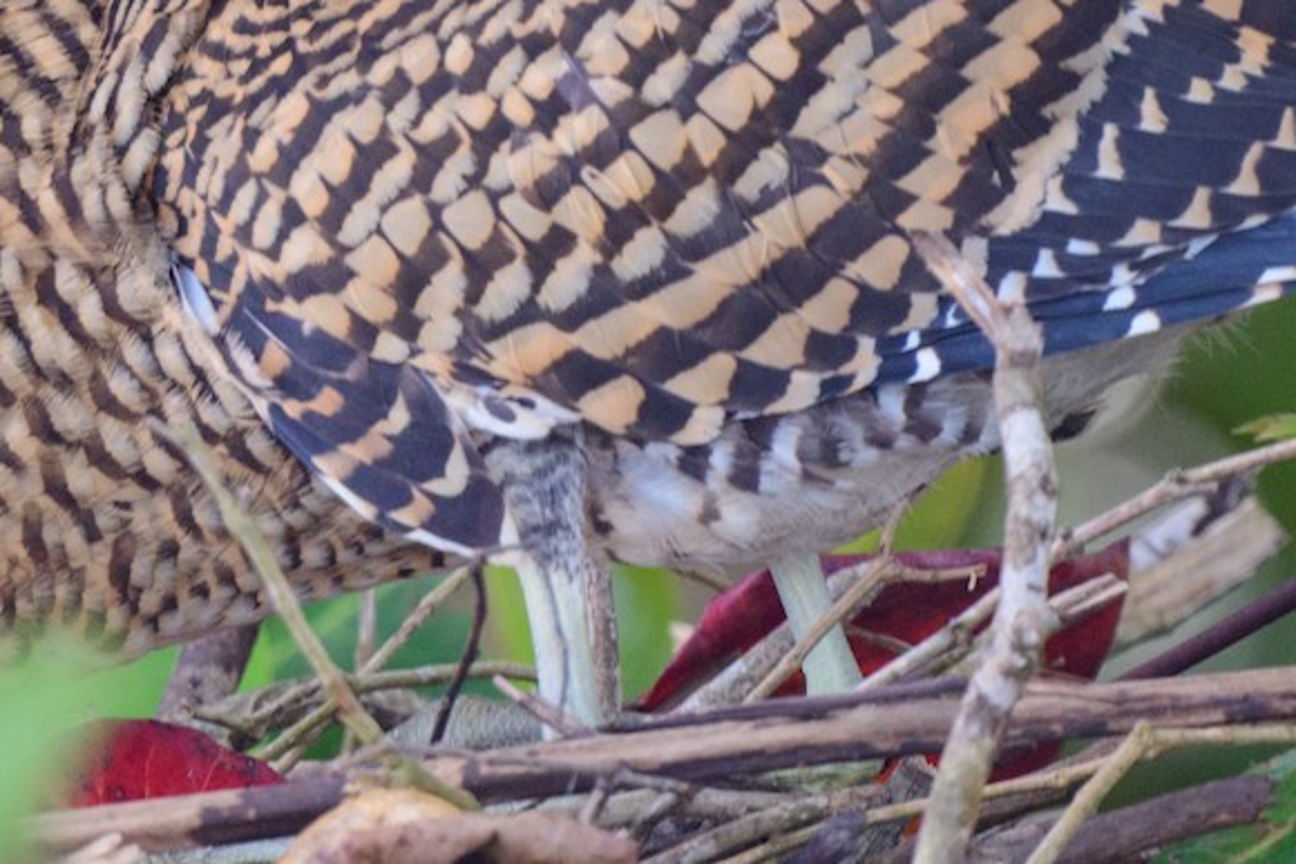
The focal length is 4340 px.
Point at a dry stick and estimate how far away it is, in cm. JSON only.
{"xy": [982, 737], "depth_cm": 59.7}
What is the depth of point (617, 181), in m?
0.762
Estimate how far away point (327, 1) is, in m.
0.801
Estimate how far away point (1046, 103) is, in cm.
75.3
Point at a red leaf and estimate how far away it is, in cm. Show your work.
Position in the image: (894, 624)
Opposite edges: (680, 644), (1120, 606)
Apparent size = √((1120 - 680)² + (644 - 606)²) = 442 px
Real size ≈ 8.6 cm
Depth = focal length × real size / apparent size = 4340 × 8.6 / 442 = 84.4 cm
